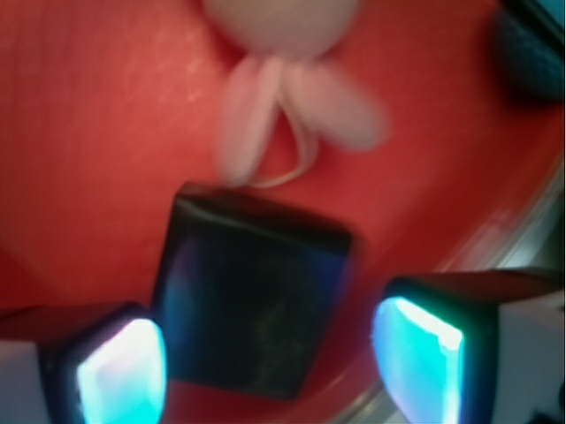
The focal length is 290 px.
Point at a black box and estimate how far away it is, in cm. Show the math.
Pixel: (251, 287)
Opposite edges: (158, 275), (332, 314)
Size in the image = √((332 - 158)² + (314 - 275)²) = 178 px
True size ≈ 4.2 cm
Distance = focal length · true size / size in the image = 290 · 4.2 / 178 = 6.8 cm
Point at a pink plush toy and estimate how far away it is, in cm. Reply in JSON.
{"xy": [284, 63], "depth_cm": 6.6}
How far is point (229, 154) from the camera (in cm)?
6.9
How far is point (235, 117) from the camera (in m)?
0.07
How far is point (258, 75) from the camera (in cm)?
6.6
